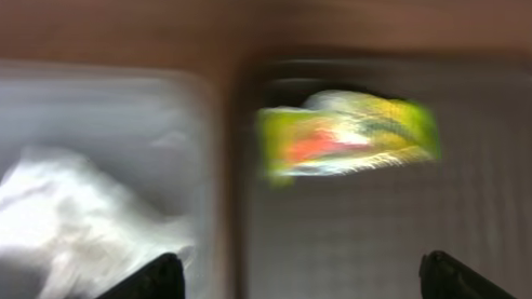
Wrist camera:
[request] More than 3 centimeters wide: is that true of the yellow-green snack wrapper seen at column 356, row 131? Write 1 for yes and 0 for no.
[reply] 1
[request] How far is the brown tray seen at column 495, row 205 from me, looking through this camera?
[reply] 28.6 centimeters, roughly.
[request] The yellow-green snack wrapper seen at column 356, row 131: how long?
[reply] About 13.7 centimeters.
